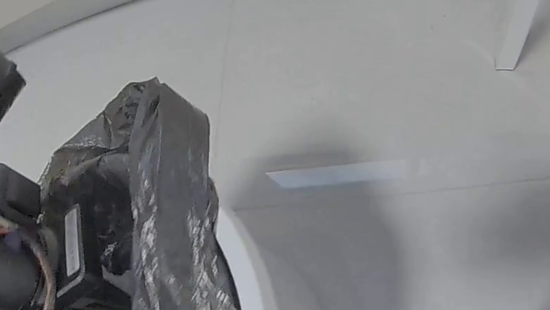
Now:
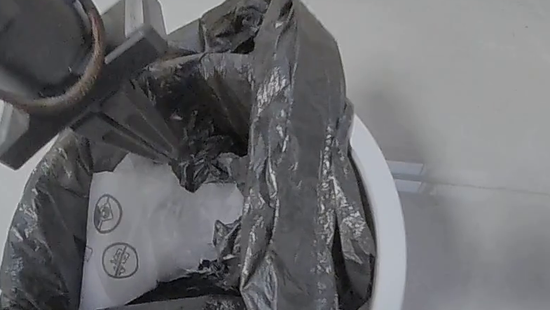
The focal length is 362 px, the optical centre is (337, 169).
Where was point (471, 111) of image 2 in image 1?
[399, 117]
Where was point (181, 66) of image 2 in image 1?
[86, 170]
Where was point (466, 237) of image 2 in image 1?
[414, 245]
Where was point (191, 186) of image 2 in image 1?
[118, 270]
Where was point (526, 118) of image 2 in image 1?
[456, 110]
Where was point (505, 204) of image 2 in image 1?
[447, 204]
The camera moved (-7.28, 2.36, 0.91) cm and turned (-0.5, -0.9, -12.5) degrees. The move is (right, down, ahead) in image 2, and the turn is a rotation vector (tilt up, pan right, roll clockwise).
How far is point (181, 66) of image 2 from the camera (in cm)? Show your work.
Match in image 1: (86, 170)
Lens distortion: too large to triangulate
Estimated depth ≈ 21.8 cm
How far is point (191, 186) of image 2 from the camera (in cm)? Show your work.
Match in image 1: (118, 270)
Lens distortion: too large to triangulate
Estimated depth ≈ 23.3 cm
